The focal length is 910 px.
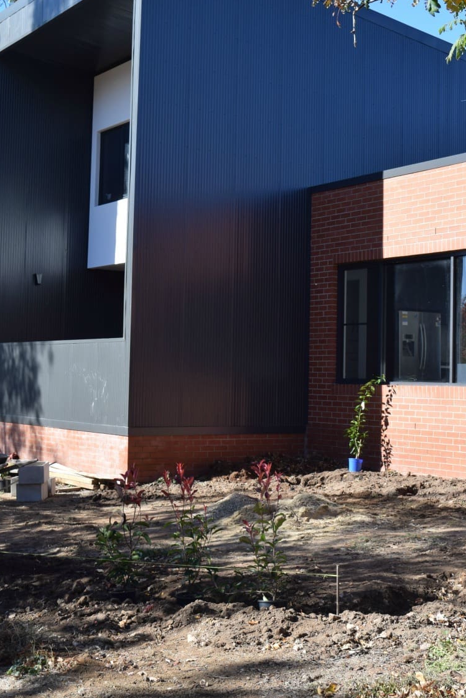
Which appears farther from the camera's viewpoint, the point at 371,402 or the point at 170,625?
the point at 371,402

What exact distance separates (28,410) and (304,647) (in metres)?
10.5

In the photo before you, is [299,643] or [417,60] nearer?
[299,643]

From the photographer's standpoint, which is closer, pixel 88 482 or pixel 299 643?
pixel 299 643

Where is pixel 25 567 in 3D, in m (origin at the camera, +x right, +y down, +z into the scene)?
(-1.68, 1.77, 7.37)

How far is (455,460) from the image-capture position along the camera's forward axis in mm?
12067

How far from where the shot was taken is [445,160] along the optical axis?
40.5 ft

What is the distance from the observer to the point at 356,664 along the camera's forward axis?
4975mm

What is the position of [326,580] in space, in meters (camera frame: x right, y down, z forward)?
(0.69, 1.71, 6.77)

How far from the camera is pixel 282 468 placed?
13287 millimetres

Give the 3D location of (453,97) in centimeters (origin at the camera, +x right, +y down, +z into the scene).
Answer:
(439, -501, 1788)

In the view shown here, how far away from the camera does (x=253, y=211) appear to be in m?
14.0

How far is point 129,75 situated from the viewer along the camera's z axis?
16551mm

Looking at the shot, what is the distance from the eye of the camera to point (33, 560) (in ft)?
24.9

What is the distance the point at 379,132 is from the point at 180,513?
28.9 feet

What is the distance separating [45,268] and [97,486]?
558cm

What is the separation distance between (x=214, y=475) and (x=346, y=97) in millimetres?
6906

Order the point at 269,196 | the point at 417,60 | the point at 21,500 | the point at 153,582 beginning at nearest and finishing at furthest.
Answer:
the point at 153,582 < the point at 21,500 < the point at 269,196 < the point at 417,60

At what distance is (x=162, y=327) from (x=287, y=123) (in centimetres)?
416

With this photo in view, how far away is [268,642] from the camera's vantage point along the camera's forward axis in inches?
213

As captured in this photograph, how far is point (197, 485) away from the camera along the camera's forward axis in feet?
40.9

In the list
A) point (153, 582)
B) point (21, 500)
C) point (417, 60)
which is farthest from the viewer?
point (417, 60)

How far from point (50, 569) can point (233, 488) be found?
4944 millimetres
